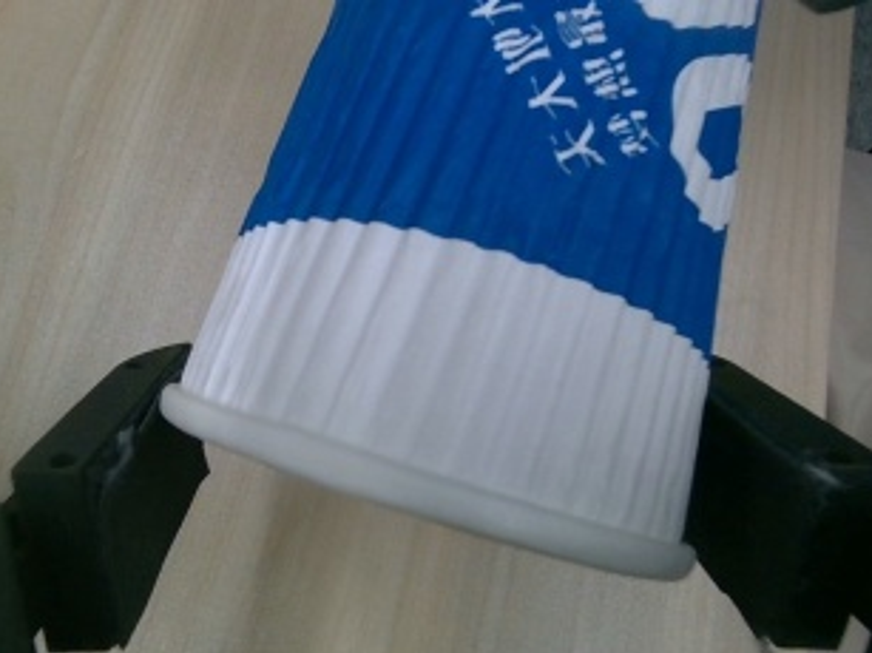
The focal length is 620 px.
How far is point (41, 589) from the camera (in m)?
0.067
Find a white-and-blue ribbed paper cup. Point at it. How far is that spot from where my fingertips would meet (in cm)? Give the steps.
Where the fingertips would meet: pixel (411, 381), depth ~ 11.4 cm
White-and-blue ribbed paper cup: pixel (453, 356), depth ~ 5.1 cm
Ahead = object depth - fingertip depth = 5.1 - 11.4 = -6.3 cm
Right of the fingertips ~ -0.2 cm
Down from the fingertips ~ -0.6 cm
Straight-line distance = sqrt(ahead**2 + right**2 + down**2) = sqrt((-6.3)**2 + (-0.2)**2 + (-0.6)**2) = 6.3 cm
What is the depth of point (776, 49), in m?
0.201
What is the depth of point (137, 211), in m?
0.168
